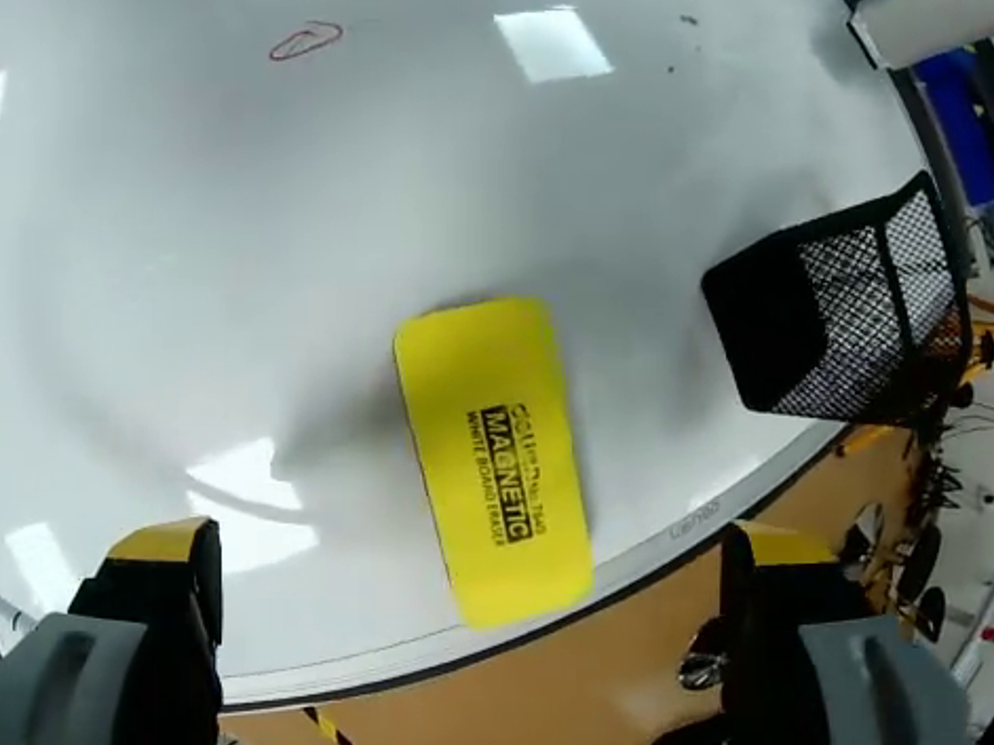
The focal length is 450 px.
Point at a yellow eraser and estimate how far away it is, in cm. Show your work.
Pixel: (482, 378)
Edge pixels: (424, 477), (573, 447)
Size in the image = √((573 − 424)² + (477 − 447)²) = 152 px
Real size ≈ 4.8 cm
Depth = focal length × real size ÷ size in the image = 450 × 4.8 ÷ 152 = 14.2 cm
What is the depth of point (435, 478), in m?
0.131
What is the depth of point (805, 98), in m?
0.206
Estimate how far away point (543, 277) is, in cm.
16.7
